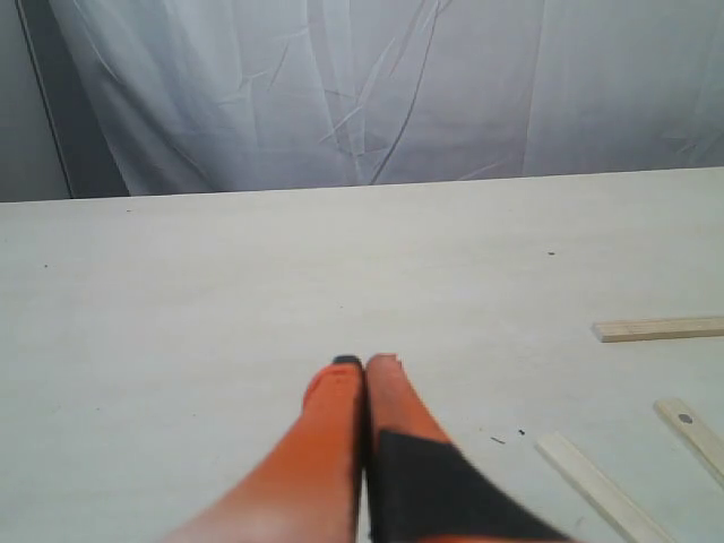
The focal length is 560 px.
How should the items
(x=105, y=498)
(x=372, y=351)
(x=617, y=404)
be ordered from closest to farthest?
(x=105, y=498), (x=617, y=404), (x=372, y=351)

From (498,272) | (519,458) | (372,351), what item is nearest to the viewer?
(519,458)

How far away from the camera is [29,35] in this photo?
84.3 centimetres

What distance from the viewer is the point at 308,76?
752 mm

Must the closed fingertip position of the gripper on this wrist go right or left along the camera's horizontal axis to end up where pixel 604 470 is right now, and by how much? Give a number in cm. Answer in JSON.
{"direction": "right", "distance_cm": 14.1}

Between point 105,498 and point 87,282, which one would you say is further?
point 87,282

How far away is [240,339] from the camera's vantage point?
433 mm

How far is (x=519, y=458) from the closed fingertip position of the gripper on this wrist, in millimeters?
253

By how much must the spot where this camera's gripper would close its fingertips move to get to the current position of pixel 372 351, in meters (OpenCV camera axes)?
(0.008, 0.047, 0.301)

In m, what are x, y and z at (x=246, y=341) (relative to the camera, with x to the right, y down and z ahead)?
(-0.088, 0.073, 0.431)

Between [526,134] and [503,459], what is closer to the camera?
[503,459]

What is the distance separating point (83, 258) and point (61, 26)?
42.2 cm

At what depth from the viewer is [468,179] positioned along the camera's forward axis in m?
0.855

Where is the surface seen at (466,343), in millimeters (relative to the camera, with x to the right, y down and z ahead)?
(82, 75, 428)

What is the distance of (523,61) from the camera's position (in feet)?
2.514

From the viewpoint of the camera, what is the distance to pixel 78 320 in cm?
45.4

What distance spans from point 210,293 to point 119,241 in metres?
0.149

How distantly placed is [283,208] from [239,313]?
20.7 centimetres

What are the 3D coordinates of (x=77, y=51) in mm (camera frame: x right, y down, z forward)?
(-399, -275, 795)

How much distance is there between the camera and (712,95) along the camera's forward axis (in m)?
0.810

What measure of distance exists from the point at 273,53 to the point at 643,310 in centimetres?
53.7

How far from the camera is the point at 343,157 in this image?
2.680 ft

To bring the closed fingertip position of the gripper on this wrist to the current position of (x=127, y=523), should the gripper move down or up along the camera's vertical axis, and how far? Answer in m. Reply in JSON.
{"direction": "down", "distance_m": 0.115}

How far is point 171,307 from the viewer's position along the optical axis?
47.0 centimetres

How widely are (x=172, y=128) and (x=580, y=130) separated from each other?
60.0cm

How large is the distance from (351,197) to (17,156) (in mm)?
545

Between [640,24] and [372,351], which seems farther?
[640,24]
